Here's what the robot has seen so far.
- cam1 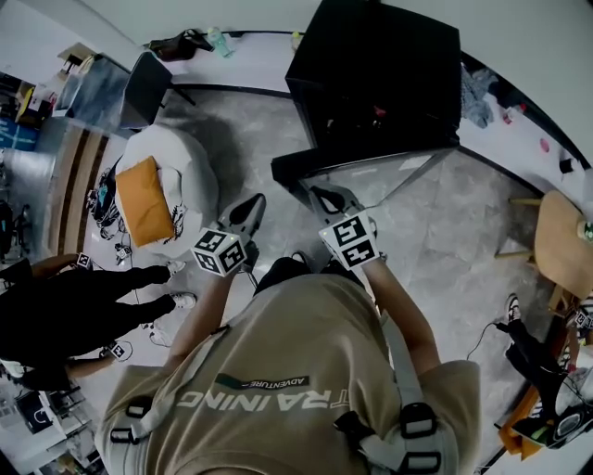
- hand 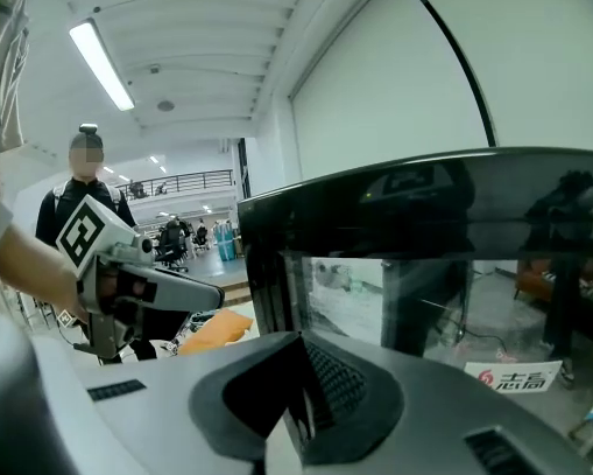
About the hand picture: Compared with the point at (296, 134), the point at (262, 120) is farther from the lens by 1.5ft.
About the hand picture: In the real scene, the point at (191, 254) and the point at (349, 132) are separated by 17.6ft, point to point.
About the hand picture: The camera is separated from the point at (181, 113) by 6.9ft.
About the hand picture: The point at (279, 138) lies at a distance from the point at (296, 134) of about 0.7ft.
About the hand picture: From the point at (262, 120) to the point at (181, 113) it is 4.2ft.
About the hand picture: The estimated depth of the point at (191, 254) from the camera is 16.2ft.
